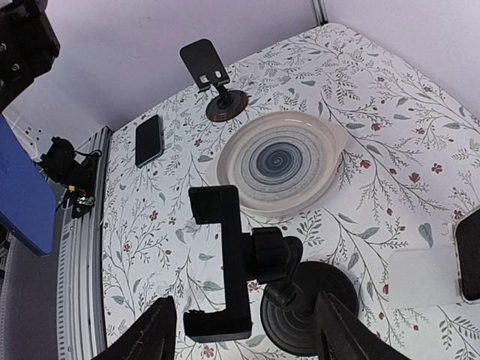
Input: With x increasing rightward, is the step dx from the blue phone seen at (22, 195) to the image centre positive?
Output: Yes.
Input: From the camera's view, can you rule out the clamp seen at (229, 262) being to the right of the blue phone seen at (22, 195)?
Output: No.
